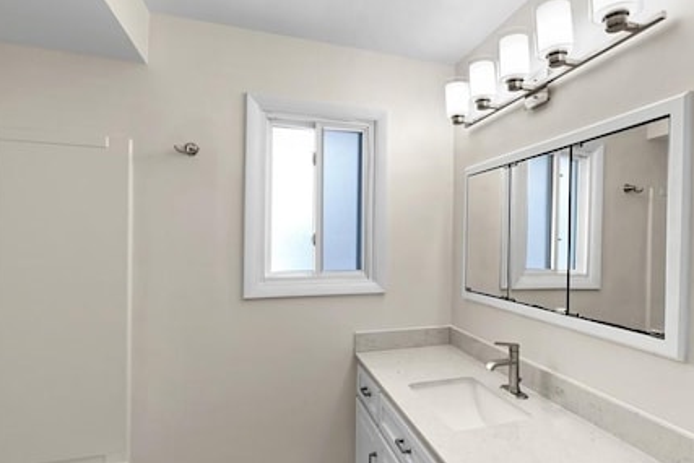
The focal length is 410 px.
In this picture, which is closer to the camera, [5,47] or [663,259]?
[663,259]

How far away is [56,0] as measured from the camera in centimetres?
153

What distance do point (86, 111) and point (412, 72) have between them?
1.52 meters

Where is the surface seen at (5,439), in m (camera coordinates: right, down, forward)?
(-1.35, 0.84, 1.88)

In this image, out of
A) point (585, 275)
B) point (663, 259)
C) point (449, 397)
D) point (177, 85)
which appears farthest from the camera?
point (177, 85)

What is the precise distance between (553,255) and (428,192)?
909 millimetres

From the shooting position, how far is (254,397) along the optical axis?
2082mm

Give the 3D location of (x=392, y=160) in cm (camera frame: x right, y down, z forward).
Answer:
(26, -38, 221)

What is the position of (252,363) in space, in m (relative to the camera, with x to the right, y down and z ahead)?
(-0.43, 0.64, 2.08)

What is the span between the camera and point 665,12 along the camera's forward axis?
103 centimetres

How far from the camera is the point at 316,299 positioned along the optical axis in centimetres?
214

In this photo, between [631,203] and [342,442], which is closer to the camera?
[631,203]

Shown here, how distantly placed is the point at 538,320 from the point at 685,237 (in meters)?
0.67

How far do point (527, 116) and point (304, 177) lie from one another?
3.85ft

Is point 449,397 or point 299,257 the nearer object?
point 449,397

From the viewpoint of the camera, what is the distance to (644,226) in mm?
1093

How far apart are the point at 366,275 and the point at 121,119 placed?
52.3 inches

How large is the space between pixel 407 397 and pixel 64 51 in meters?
1.98

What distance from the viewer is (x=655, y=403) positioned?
1.04 metres

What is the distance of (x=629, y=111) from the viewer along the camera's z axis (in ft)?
3.75

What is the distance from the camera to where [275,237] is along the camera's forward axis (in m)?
2.25

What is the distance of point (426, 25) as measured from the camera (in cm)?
192

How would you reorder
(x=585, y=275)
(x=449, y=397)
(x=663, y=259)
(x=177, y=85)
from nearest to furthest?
(x=663, y=259) < (x=585, y=275) < (x=449, y=397) < (x=177, y=85)
